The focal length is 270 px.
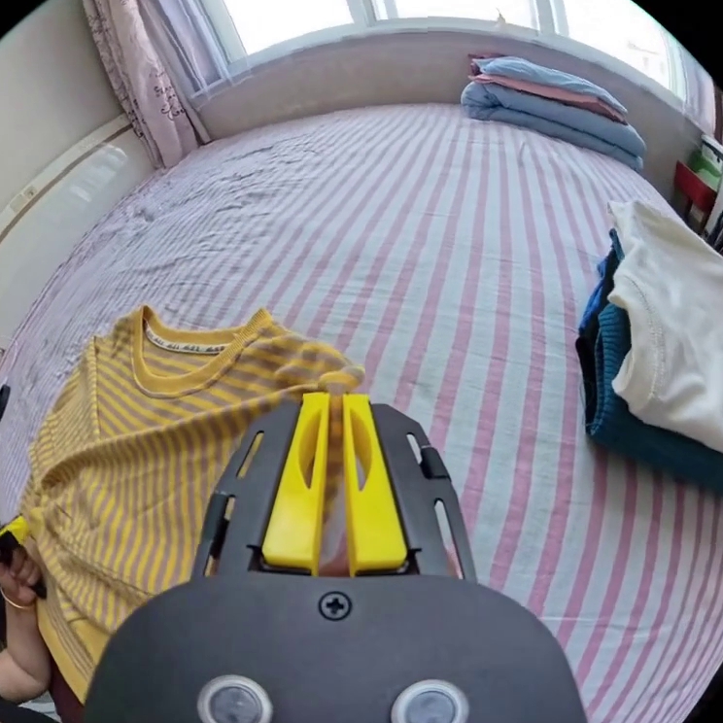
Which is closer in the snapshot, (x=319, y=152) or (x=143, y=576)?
(x=143, y=576)

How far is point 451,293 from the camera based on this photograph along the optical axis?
34.0cm

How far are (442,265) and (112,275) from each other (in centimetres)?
102.8

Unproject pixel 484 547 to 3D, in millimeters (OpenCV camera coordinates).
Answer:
(109, 154, 184)

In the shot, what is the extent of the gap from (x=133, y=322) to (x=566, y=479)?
696 millimetres

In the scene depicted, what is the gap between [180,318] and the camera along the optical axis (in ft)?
1.388

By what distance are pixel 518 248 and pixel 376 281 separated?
232 mm

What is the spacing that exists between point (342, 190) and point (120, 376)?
0.589 meters

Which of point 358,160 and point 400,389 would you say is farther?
point 358,160

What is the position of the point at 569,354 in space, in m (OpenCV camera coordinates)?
(0.244, -0.016, 0.267)

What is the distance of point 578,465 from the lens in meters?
0.204

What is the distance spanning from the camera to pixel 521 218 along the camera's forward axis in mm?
408

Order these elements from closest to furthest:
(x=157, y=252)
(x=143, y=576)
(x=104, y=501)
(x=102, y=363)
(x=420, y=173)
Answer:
(x=143, y=576), (x=104, y=501), (x=102, y=363), (x=420, y=173), (x=157, y=252)

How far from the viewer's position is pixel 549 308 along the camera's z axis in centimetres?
30.4

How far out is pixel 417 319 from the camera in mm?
327

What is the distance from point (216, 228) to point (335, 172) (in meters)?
0.331

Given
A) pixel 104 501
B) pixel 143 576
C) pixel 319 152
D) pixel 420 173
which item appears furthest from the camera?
pixel 319 152

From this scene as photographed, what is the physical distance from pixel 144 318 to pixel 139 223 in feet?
3.000

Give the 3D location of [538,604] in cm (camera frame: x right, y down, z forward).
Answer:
(16.1, 19.9, 14.2)

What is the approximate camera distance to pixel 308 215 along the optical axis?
50.7 centimetres

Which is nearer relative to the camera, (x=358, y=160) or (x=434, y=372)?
(x=434, y=372)

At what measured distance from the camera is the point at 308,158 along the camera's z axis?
0.716 metres

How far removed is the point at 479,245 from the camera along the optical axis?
0.383 metres
